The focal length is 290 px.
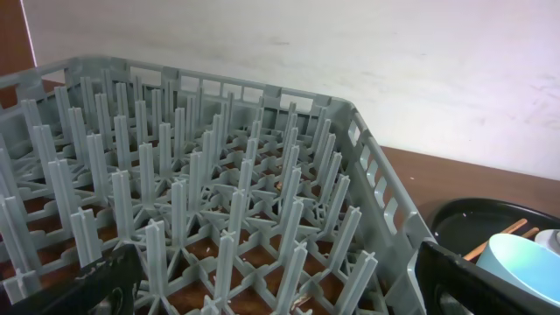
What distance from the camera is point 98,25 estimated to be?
0.564m

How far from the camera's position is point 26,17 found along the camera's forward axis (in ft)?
1.858

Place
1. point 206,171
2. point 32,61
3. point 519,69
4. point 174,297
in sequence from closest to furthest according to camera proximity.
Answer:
1. point 174,297
2. point 206,171
3. point 519,69
4. point 32,61

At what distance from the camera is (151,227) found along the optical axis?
0.649ft

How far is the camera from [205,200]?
0.348 metres

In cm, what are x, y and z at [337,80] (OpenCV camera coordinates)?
(11.6, -15.9, 57.8)

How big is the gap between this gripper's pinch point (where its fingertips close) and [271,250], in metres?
0.218

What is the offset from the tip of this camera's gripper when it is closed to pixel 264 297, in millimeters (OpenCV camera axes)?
(-14, 93, 163)

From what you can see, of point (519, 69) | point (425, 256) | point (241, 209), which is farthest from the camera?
point (519, 69)

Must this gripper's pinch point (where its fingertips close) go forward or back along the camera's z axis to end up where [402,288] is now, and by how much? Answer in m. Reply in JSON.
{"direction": "forward", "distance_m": 0.154}

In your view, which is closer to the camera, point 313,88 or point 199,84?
point 199,84

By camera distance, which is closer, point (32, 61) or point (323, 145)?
point (323, 145)

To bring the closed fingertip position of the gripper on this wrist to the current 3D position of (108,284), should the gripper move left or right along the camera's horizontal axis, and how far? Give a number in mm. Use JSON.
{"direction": "left", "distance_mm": 47}

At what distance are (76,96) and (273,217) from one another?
1.291 ft

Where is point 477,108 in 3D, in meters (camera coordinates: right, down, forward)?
(0.409, -0.104, 0.584)

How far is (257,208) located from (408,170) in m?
0.347

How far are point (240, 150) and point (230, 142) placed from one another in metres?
0.039

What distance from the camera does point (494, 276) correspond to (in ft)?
0.224

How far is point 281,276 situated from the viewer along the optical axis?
284 millimetres

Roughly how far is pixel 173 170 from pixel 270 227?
166 millimetres

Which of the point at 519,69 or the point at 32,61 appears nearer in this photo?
the point at 519,69

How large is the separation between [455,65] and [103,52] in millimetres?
713

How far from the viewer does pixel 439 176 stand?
55.7 cm

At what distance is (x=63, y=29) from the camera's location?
1.879 ft

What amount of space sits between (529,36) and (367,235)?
510 mm

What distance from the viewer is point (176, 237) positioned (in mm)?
278

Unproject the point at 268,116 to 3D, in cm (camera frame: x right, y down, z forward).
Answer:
(-2.3, -7.8, 53.9)
